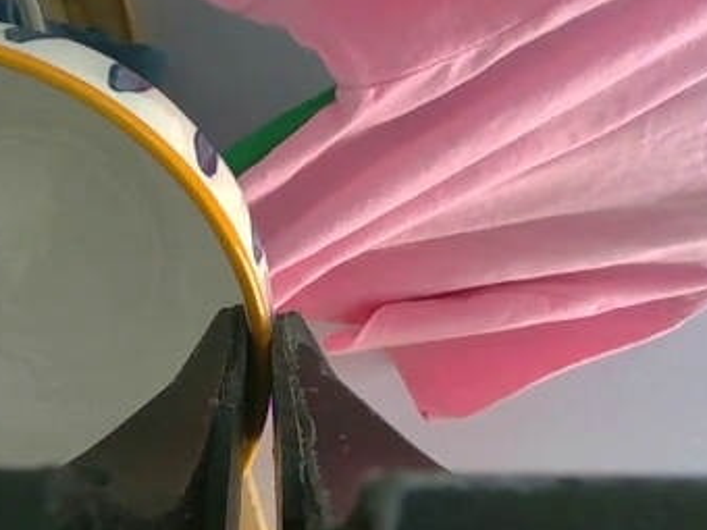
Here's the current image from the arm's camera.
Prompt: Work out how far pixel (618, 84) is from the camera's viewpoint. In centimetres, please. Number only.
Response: 37.1

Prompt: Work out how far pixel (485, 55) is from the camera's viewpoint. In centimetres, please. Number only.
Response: 32.1

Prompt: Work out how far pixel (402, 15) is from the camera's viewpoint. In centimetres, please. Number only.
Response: 31.2

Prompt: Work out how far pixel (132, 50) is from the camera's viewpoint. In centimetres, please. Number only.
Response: 50.9

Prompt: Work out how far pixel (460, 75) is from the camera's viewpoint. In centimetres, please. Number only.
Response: 32.9

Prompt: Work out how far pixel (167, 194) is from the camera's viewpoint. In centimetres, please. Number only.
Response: 15.0

